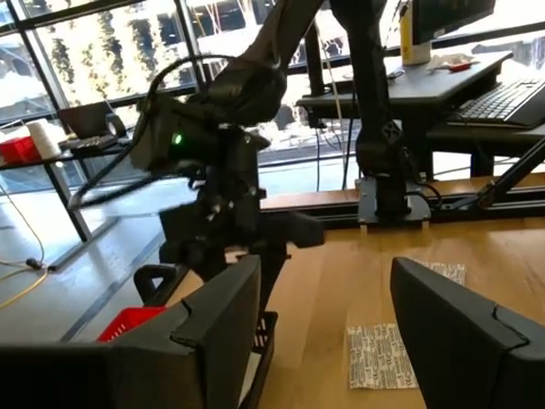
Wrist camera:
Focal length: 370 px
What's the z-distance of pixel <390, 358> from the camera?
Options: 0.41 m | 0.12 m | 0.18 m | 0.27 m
0.41 m
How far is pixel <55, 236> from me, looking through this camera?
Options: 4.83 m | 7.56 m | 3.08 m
3.08 m
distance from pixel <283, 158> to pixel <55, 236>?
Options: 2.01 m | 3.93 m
2.01 m
